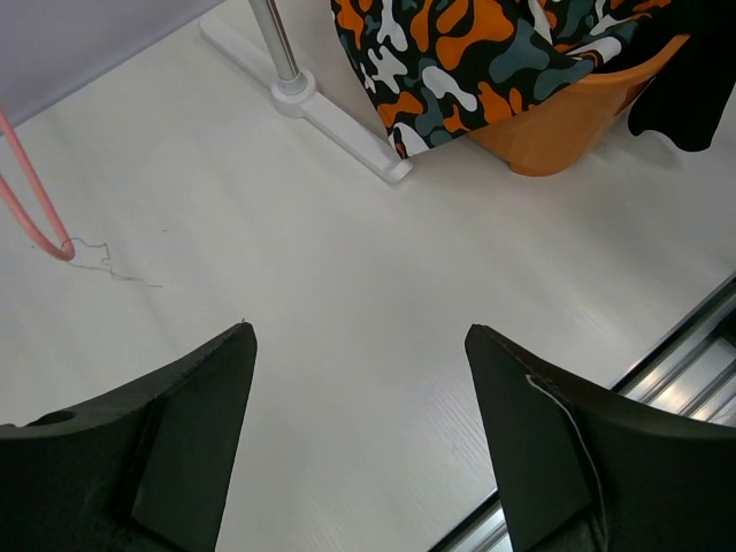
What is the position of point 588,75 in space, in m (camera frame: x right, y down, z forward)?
(0.165, -0.154, 0.335)

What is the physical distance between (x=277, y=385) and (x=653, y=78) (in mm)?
452

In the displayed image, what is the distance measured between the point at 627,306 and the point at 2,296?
673 millimetres

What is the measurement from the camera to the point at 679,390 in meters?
0.41

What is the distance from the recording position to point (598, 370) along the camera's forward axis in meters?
0.42

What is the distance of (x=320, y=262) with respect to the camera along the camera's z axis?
0.48 m

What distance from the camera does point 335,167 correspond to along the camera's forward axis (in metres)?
0.52

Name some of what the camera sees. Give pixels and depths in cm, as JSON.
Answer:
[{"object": "table", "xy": [358, 346], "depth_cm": 44.8}]

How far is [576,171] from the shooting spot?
1.627 feet

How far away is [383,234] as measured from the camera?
48.8 cm

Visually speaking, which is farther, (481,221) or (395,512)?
(481,221)

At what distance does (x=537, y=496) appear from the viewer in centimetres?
9.3

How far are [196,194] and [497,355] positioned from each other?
48.7 centimetres

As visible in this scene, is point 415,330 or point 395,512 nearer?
point 395,512

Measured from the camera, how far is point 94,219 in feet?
1.73

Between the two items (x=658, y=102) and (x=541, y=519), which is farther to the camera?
(x=658, y=102)

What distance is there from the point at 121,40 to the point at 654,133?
0.70m

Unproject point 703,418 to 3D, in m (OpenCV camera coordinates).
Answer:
(0.298, 0.123, 0.395)
